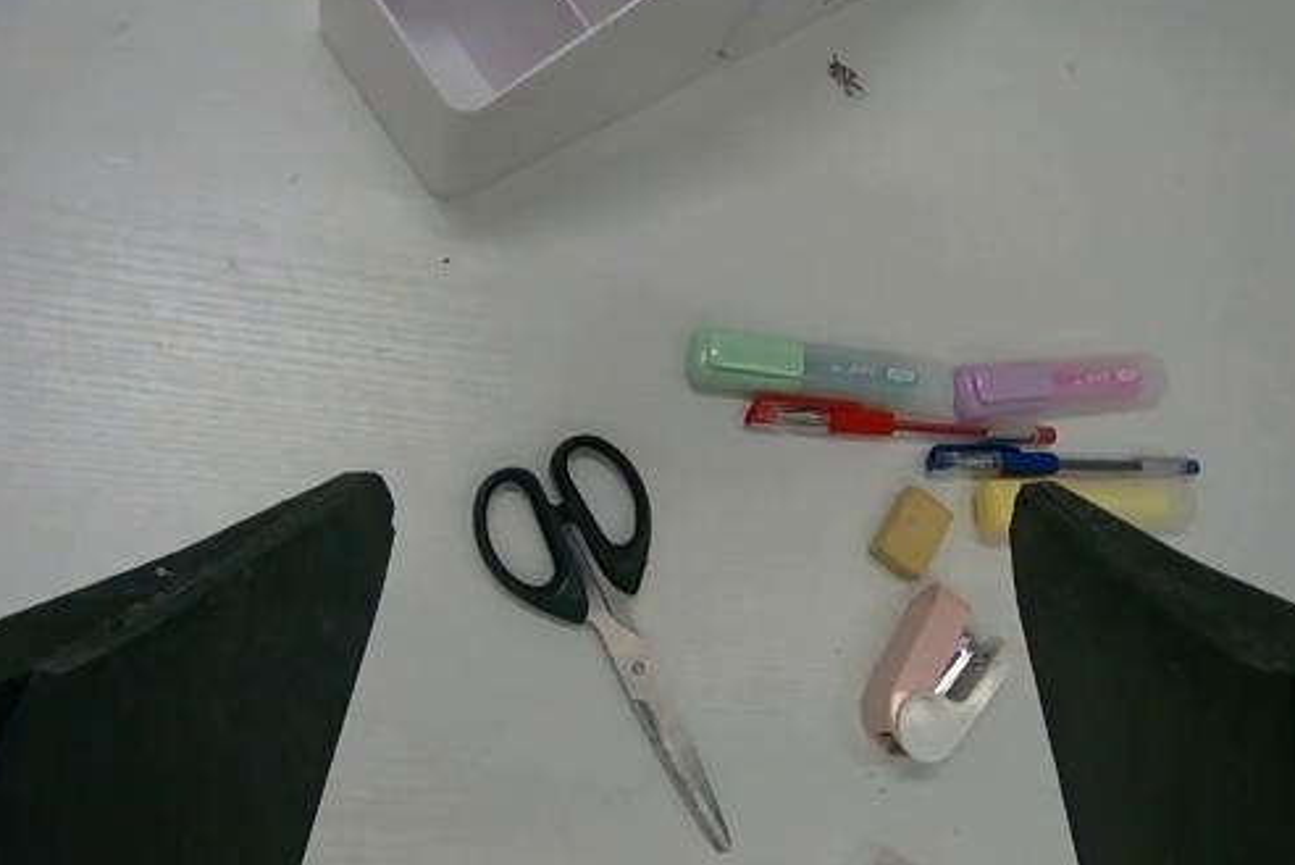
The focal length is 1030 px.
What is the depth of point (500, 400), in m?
0.384
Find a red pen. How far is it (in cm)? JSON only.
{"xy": [776, 414], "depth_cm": 41.3}
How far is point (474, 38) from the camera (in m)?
0.364
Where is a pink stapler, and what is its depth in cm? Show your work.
Pixel: (939, 677)
Edge pixels: (890, 753), (968, 622)
Span in pixels = √((968 − 890)² + (753 − 622)²) = 152 px
Physical span ≈ 5.8 cm
Depth = focal length × physical span / span in pixels = 1030 × 5.8 / 152 = 39.3 cm
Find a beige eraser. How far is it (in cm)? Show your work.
Pixel: (915, 527)
Edge pixels: (892, 568), (932, 497)
Span in pixels = √((932 − 892)² + (568 − 497)²) = 81 px
Physical span ≈ 3.4 cm
Depth = focal length × physical span / span in pixels = 1030 × 3.4 / 81 = 43.2 cm
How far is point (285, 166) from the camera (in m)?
0.380
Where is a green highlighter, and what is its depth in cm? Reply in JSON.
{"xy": [734, 364], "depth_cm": 40.4}
